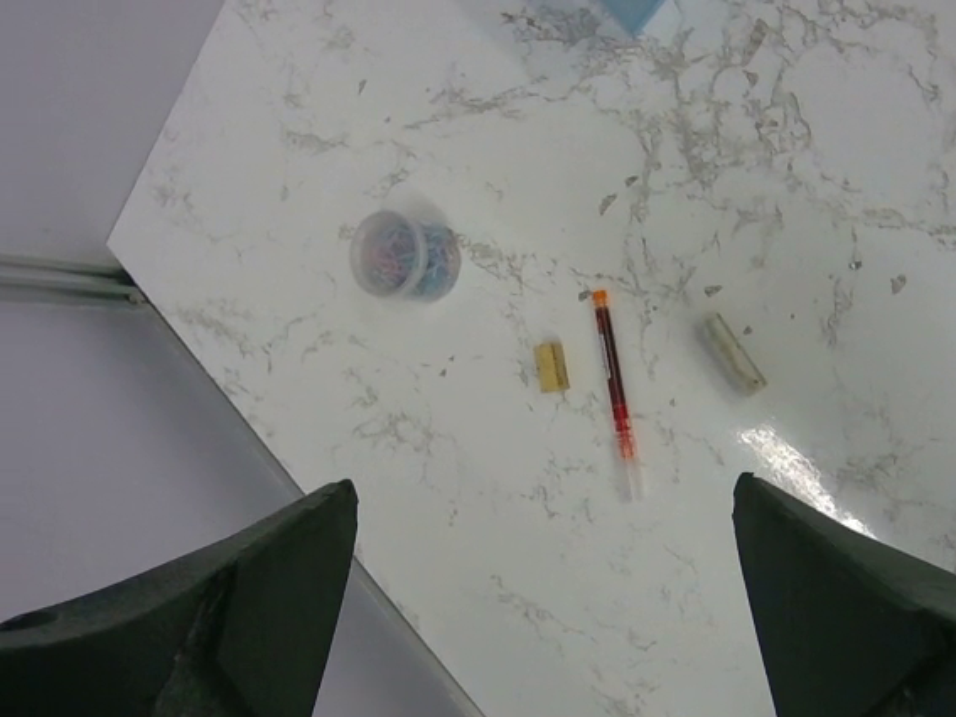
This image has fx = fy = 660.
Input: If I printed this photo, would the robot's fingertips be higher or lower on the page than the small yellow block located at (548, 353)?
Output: Lower
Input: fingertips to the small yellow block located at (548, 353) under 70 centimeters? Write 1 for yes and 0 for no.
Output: 1
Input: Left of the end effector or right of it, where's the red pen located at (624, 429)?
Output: Right
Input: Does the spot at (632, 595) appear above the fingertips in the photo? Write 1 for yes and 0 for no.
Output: 0
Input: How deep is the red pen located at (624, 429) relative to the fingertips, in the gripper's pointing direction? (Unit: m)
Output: 0.186 meters
